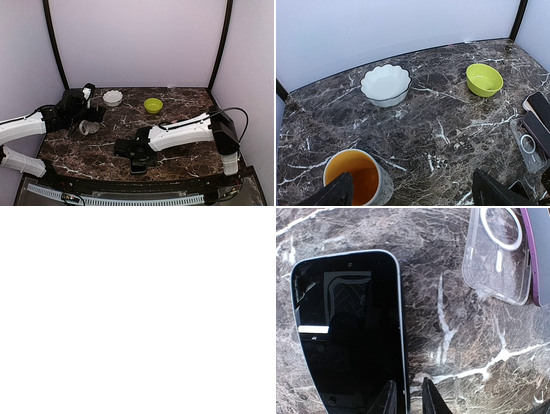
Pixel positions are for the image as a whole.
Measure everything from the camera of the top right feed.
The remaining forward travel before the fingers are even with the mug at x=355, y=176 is 10.7 cm.
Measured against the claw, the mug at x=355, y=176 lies left.
